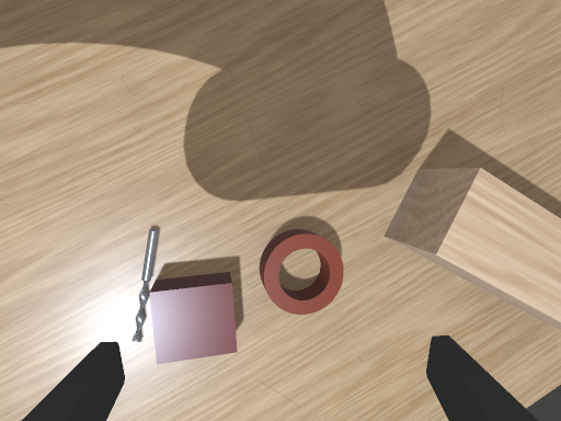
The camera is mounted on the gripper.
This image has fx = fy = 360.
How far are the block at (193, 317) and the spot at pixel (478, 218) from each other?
0.16 metres

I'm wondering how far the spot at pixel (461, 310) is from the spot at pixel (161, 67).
0.26 metres

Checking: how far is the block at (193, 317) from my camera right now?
0.20 metres

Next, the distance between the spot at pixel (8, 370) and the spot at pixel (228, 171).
0.17 metres

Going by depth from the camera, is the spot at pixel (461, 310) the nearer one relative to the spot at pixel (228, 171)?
no

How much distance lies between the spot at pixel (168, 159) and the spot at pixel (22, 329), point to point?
0.13 metres

